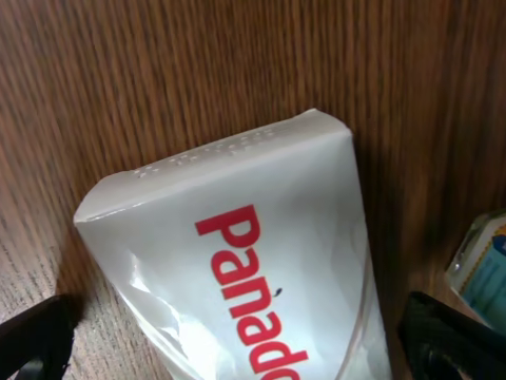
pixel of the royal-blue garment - Not in view.
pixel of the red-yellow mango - Not found.
